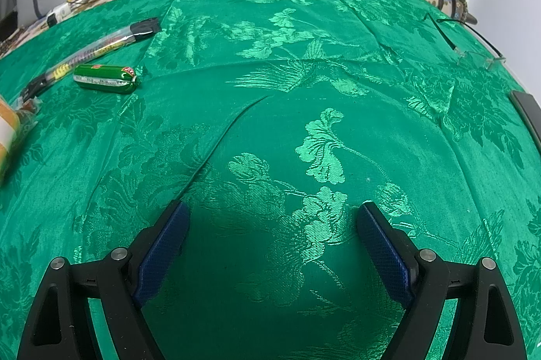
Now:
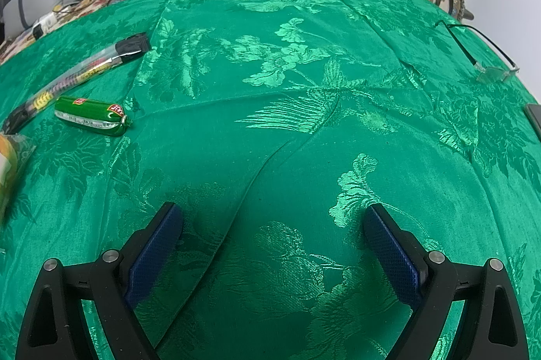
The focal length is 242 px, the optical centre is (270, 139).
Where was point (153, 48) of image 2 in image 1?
[163, 30]
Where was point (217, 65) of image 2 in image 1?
[216, 42]
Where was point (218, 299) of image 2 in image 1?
[191, 214]
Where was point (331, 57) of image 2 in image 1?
[314, 38]
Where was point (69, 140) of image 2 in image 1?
[84, 99]
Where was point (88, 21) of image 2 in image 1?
[104, 9]
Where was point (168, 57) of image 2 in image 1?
[175, 37]
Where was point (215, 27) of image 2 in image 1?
[218, 14]
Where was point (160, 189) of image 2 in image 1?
[157, 129]
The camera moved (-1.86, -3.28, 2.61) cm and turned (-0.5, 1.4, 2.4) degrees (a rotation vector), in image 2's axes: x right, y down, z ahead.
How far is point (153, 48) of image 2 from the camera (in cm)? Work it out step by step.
Same point in image 1: (163, 30)
Lens distortion: too large to triangulate
Depth by eye ≈ 21.2 cm
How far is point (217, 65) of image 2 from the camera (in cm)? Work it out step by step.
Same point in image 1: (216, 42)
Lens distortion: too large to triangulate
Depth by eye ≈ 18.9 cm
